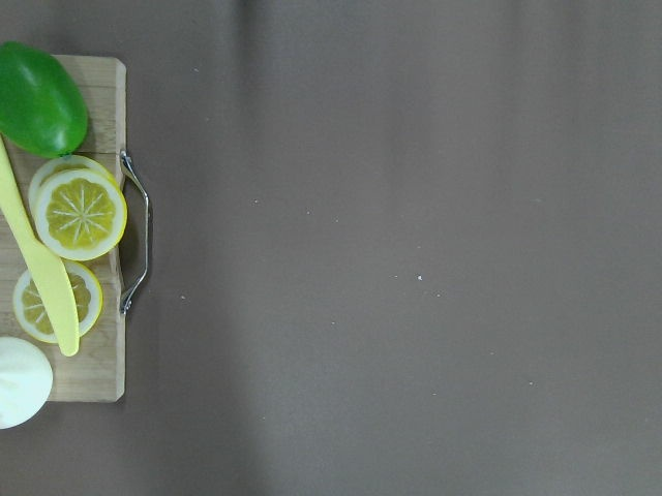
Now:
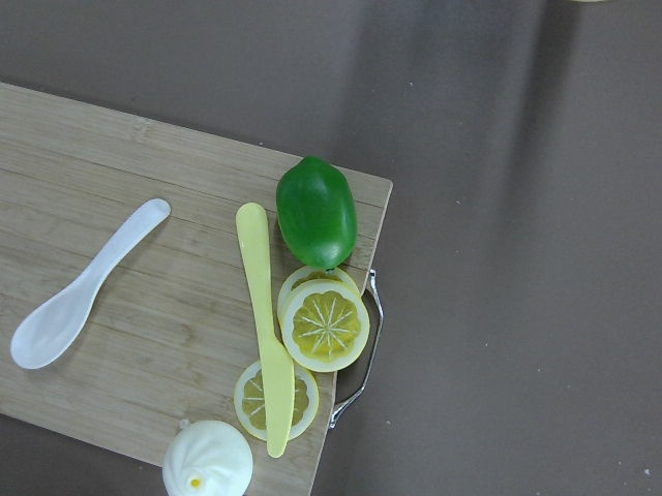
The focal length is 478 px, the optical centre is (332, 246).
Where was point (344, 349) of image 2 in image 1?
[106, 233]
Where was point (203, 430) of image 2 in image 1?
out of view
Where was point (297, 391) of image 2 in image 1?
[75, 287]
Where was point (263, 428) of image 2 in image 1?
[51, 332]
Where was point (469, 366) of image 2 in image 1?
[244, 225]
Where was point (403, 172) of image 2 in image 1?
[134, 49]
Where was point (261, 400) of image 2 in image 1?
[41, 306]
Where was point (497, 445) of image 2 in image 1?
[287, 290]
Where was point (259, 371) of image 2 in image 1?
[30, 278]
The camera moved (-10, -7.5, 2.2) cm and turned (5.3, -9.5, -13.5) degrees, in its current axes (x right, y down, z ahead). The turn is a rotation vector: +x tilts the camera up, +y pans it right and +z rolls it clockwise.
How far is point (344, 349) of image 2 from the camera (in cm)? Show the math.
In image 1: (106, 233)
Lens distortion: small
Corrected for the turn = (106, 233) rotated by (-5.3, 9.5, 13.5) degrees = (200, 236)
Parallax in x = 200 − 344 = -144 px
Pixels from centre = 200 − 332 = -132 px
Depth = (focal length × move right − pixels from centre × move ahead) / parallax = (478 × (-10) − (-132) × 2.2) / (-144) = (-4780 − (-290.4)) / (-144) = -4489.6 / (-144) = 31.2 cm
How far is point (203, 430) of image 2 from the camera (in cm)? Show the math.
In image 1: out of view, so can't triangulate
Depth by eye ≈ 31.6 cm
